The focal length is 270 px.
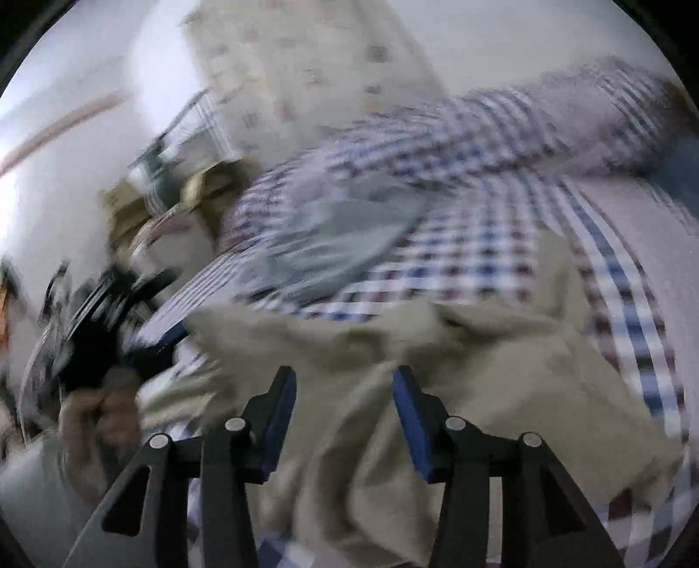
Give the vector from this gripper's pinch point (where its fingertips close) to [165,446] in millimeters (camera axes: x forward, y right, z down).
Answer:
(-69, -58, 9)

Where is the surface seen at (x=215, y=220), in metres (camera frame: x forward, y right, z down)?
(1.367, -0.756, -0.460)

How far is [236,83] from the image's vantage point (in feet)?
3.413

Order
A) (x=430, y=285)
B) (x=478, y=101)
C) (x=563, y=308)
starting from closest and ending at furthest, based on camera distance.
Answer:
(x=563, y=308)
(x=430, y=285)
(x=478, y=101)

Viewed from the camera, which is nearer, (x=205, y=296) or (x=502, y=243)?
(x=502, y=243)

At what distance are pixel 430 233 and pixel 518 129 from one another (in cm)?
42.4

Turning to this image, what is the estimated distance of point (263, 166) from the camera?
4.404 ft

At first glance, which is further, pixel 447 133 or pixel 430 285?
pixel 447 133

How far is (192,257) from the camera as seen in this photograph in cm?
128.3

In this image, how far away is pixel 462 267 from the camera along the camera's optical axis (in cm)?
35.8

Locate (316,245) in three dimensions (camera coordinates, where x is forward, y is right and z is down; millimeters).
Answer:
(497, -56, -103)

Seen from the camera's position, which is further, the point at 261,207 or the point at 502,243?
the point at 261,207

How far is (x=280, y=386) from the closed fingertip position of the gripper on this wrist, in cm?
3.9

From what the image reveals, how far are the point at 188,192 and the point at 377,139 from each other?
3.812ft

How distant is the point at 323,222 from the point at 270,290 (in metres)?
0.171

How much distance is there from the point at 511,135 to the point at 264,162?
1270 mm

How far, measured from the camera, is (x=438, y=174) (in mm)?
626

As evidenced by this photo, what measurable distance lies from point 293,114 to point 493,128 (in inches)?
39.60

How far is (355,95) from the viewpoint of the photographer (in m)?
0.962

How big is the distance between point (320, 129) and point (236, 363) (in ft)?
4.137

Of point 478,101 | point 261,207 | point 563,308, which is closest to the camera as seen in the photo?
point 563,308

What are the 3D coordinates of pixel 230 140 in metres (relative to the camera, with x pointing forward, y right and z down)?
(1.294, -0.697, -0.960)

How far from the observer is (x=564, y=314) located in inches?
8.53

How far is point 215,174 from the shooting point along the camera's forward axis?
1320 millimetres

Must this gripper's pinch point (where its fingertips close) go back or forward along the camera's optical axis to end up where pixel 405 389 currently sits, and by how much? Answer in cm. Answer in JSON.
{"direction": "back", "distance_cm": 2.8}

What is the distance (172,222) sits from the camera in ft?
3.772

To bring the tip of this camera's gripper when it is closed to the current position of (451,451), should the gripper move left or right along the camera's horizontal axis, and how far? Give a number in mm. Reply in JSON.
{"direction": "right", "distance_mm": 30}
